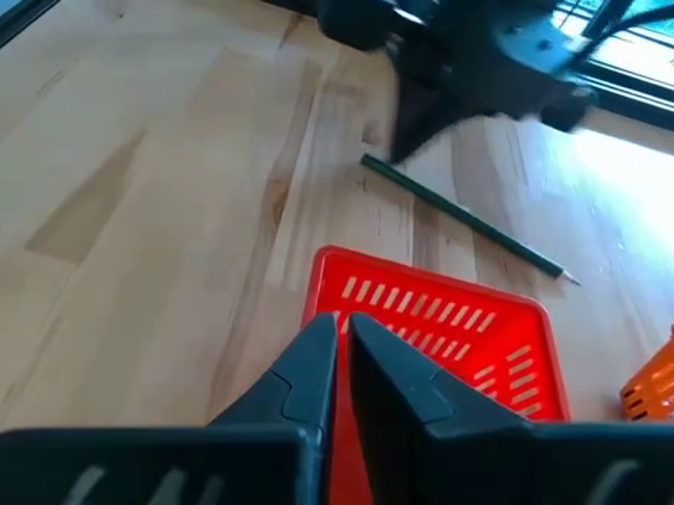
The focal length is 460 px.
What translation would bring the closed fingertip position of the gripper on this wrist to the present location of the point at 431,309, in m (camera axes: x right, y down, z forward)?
(0.043, 0.009, 0.113)

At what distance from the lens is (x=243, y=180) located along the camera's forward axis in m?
0.293

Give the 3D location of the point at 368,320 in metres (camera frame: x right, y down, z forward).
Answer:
(0.007, 0.015, 0.100)

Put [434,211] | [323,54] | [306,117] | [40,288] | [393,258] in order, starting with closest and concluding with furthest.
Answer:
1. [40,288]
2. [393,258]
3. [434,211]
4. [306,117]
5. [323,54]

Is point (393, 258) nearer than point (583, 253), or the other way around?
point (393, 258)

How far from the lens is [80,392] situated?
188 millimetres

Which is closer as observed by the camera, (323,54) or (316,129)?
(316,129)

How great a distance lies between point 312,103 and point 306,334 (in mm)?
310

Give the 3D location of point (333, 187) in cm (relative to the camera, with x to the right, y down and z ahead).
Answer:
(-0.3, -4.5, 31.4)

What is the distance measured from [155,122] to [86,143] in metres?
0.048

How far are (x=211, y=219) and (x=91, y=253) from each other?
68mm

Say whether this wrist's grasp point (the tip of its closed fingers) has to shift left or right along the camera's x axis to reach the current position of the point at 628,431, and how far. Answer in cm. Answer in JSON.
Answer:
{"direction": "right", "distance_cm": 2.0}

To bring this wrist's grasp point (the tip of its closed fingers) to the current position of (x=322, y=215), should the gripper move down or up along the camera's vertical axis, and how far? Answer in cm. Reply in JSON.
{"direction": "up", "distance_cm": 4.3}

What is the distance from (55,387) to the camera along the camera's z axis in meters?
0.186

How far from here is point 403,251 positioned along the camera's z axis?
29.5 cm

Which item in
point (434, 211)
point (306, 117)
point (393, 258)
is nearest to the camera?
point (393, 258)

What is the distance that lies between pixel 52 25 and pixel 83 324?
0.876 feet

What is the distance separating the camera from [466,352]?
0.242 meters

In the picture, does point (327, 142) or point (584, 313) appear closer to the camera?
point (584, 313)

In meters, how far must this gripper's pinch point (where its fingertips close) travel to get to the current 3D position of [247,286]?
0.146

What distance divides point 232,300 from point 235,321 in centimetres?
1.3

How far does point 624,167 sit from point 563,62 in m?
0.256

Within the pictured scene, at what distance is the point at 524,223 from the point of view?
0.349 metres

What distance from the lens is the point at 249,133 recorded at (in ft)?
1.059

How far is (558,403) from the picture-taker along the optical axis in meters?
0.191

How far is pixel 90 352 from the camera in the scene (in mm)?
199

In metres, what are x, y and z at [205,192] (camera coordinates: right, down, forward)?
(-0.082, -0.037, 0.278)
